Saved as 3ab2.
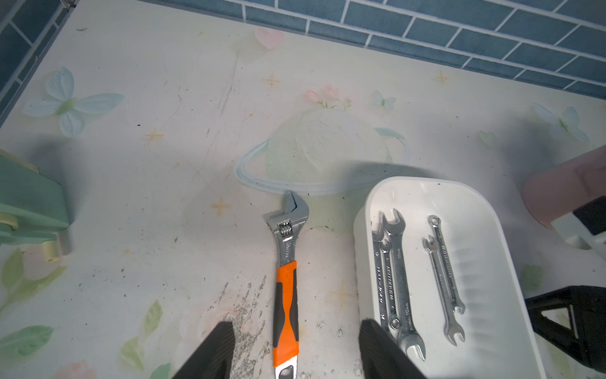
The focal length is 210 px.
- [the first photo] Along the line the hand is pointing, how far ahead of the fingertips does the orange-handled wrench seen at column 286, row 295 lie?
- 10.7 cm or so.
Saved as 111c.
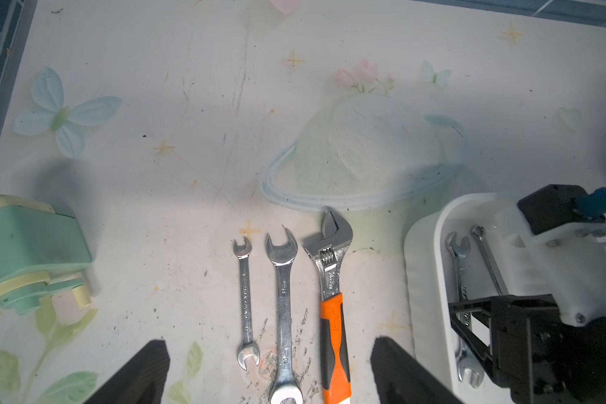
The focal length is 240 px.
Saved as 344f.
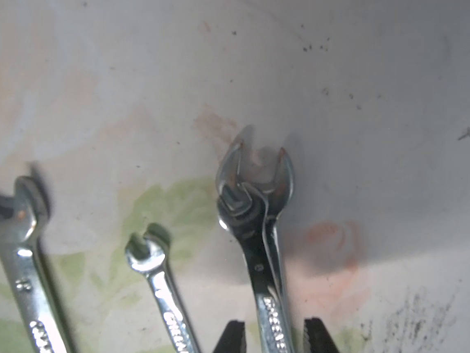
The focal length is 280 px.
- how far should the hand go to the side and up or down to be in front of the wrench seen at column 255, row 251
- Needs 0.5 cm to the left and 1.8 cm up to point at the wrench seen at column 255, row 251.
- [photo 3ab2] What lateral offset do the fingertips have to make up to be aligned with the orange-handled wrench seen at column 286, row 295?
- It comes to 1.1 cm to the left.
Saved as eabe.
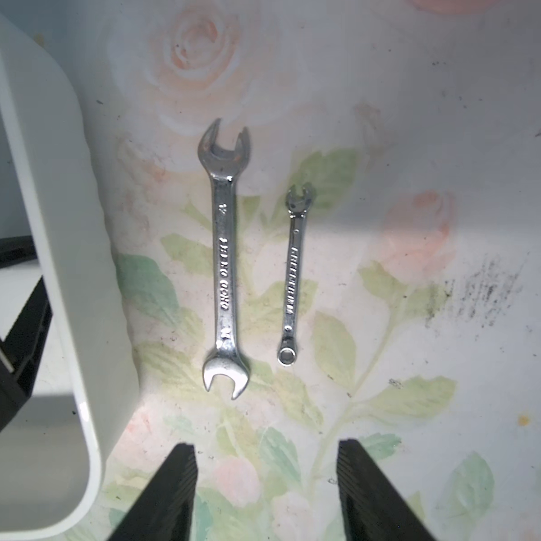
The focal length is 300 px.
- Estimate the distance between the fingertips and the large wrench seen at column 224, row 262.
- The gap is 10.3 cm.
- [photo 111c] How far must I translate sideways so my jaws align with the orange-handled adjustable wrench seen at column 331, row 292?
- Maybe 6.6 cm to the right.
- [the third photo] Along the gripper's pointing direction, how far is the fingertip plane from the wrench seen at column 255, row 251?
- 1.6 cm ahead.
